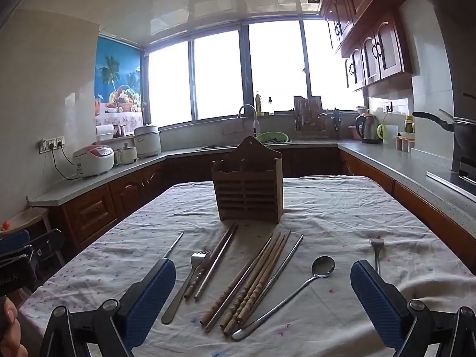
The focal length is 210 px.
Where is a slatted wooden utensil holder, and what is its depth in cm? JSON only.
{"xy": [246, 179], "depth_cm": 44.9}
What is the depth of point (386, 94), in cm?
149.1
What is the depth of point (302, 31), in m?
1.80
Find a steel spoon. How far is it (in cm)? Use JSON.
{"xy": [323, 266], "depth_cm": 29.3}
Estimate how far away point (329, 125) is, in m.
1.80
